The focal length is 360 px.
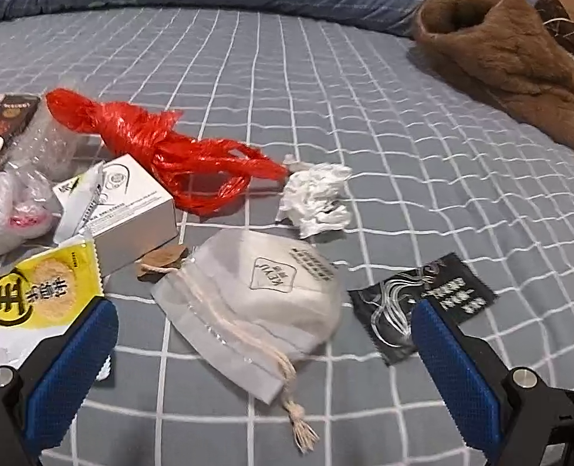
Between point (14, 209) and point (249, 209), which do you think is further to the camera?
point (249, 209)

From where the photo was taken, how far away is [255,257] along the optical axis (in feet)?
0.706

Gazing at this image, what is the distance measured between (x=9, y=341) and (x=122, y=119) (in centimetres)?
19.5

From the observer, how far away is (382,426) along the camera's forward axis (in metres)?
0.190

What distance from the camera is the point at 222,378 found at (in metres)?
0.188

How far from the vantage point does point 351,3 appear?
74.5 cm

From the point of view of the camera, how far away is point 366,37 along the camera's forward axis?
750 millimetres

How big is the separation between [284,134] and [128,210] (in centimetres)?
20.4

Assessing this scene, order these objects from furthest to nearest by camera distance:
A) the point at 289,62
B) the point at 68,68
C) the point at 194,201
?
1. the point at 289,62
2. the point at 68,68
3. the point at 194,201

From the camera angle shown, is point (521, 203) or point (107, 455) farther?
point (521, 203)

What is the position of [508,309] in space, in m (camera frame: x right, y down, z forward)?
(0.182, 0.066, 0.253)

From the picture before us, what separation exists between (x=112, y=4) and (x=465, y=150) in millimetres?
879

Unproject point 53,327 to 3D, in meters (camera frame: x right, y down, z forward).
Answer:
(-0.138, 0.060, 0.178)

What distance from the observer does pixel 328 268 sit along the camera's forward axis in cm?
22.4

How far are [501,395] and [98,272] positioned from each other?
7.85 inches

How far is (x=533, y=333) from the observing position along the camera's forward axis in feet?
0.772

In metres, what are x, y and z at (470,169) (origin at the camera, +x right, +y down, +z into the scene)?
(0.219, -0.071, 0.385)

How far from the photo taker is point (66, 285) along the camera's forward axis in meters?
0.188

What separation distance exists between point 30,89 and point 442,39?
0.697 m

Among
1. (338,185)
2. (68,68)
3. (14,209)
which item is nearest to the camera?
(14,209)

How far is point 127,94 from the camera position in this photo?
1.338ft

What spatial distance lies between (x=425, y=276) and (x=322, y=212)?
0.095m
